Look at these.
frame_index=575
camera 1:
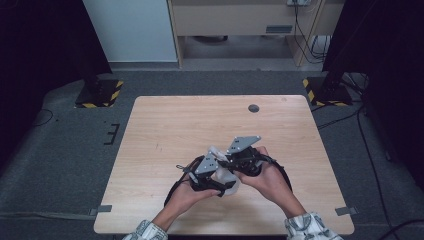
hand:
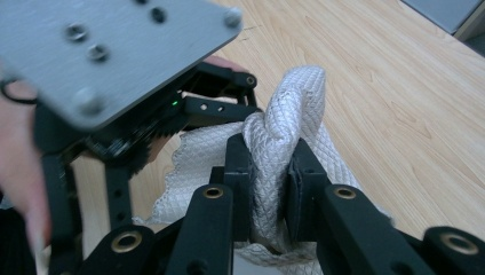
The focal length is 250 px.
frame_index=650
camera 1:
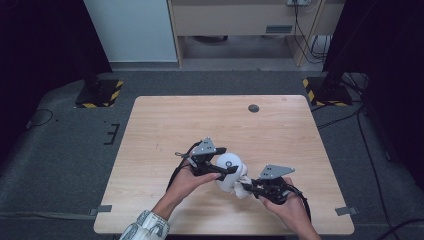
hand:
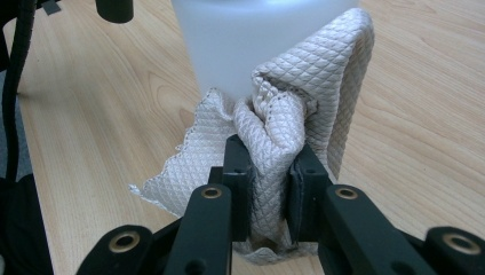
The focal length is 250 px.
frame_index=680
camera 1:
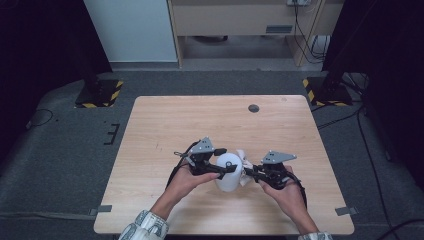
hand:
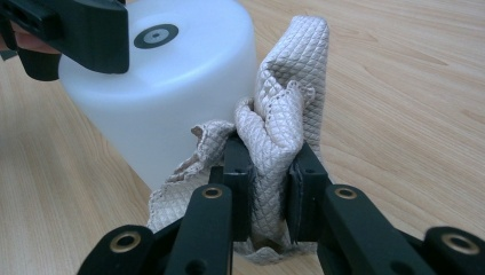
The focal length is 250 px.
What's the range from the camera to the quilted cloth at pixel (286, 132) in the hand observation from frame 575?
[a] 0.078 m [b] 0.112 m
[a]
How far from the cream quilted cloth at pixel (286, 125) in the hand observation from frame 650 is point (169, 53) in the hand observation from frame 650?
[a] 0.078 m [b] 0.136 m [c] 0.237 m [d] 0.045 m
[c]
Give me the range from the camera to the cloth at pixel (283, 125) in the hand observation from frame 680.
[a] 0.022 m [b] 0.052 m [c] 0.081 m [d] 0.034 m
[c]
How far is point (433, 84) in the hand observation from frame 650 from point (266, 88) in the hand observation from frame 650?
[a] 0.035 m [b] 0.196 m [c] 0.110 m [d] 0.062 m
[b]
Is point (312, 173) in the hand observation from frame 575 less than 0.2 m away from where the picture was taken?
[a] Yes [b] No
[a]
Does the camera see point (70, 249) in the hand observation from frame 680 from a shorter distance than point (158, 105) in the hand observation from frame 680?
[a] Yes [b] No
[b]
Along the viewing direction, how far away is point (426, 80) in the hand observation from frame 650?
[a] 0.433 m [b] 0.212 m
[b]
